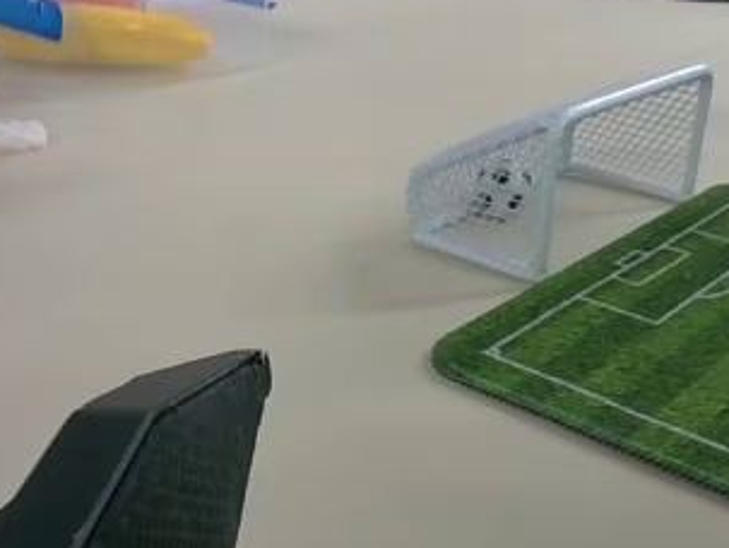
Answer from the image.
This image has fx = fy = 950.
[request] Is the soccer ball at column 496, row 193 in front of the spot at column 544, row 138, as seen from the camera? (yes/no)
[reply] no
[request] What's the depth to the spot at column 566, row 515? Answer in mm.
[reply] 206 mm
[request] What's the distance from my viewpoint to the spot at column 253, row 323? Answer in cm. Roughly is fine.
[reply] 30 cm
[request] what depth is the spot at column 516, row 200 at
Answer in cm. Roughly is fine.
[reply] 34 cm
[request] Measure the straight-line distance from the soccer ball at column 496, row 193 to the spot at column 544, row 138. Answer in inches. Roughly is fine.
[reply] 2 in
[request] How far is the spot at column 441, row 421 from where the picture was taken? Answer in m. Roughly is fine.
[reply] 0.24 m
